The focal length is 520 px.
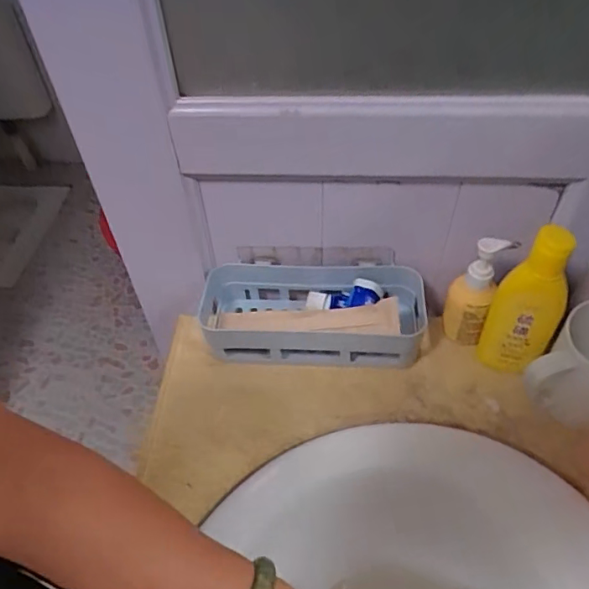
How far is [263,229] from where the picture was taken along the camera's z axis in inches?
23.13

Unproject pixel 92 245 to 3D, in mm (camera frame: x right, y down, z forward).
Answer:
(-583, -142, 1491)

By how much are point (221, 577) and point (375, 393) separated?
0.881 ft

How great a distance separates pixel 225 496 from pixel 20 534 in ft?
0.724

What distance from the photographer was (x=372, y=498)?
0.498 m

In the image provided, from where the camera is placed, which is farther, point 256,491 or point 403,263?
point 403,263

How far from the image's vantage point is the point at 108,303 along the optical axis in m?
1.439

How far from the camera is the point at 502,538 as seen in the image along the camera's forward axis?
18.71 inches

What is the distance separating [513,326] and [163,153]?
0.395 m

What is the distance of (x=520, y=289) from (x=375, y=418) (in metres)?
0.194

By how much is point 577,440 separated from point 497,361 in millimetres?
107

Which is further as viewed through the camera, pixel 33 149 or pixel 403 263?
pixel 33 149

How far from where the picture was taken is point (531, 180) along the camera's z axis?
0.505 meters

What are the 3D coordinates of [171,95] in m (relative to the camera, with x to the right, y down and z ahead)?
(-0.100, -0.162, 0.418)

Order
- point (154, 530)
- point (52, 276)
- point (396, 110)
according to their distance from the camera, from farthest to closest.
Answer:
point (52, 276), point (396, 110), point (154, 530)

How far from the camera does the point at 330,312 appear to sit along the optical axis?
0.571m

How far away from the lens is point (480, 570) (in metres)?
0.490

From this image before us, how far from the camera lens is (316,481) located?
49.9 centimetres

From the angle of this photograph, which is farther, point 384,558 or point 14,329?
point 14,329

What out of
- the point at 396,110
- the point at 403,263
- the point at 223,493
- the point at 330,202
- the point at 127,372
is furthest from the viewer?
the point at 127,372

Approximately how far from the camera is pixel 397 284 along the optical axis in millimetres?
600

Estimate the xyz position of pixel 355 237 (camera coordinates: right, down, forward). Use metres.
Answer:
(0.068, -0.064, 0.579)

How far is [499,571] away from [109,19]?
597 millimetres
